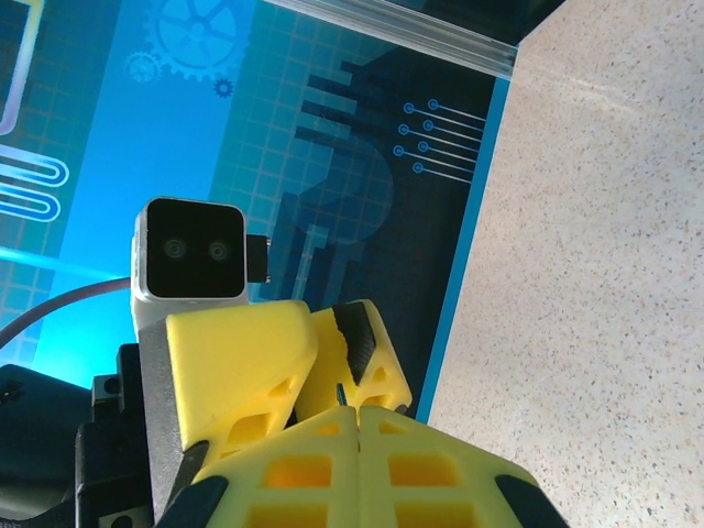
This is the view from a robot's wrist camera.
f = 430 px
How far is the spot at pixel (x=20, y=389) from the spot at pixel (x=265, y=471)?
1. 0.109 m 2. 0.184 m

2

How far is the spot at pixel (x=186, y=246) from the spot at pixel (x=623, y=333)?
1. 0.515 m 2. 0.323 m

2

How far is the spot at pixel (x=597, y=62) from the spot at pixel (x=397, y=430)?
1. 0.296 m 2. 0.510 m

2

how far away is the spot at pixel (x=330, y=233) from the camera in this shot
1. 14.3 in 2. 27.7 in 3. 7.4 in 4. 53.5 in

2

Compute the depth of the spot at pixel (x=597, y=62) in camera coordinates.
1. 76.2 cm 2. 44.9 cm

2

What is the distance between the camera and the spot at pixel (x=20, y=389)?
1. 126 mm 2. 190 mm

2

